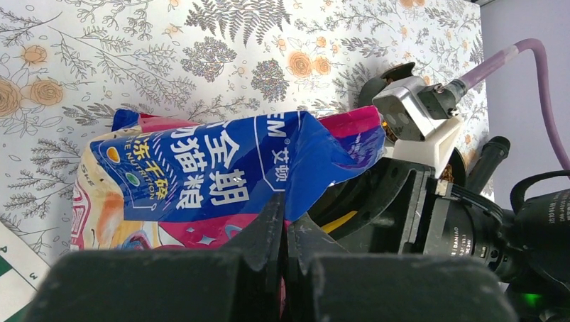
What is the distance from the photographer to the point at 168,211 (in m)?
0.189

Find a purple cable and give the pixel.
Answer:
[542, 66]

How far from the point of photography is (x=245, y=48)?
424 millimetres

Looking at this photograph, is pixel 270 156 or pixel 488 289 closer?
pixel 488 289

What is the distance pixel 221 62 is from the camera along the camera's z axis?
0.408 metres

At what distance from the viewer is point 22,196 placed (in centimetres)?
30.6

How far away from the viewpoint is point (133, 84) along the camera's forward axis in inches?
14.06

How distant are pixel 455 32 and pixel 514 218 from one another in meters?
0.591

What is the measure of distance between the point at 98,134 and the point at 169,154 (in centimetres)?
20.7

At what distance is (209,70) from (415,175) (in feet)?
1.012

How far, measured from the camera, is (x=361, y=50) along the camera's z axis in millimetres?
523

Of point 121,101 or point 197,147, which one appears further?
point 121,101

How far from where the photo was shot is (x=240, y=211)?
0.541 feet

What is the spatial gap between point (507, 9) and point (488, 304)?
34.54 inches

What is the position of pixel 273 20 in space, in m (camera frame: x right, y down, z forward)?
(-0.016, -0.206, 0.446)

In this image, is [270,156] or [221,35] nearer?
[270,156]

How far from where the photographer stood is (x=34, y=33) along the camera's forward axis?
31.6cm

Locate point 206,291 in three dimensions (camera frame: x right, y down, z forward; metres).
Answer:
(-0.008, 0.013, 0.031)
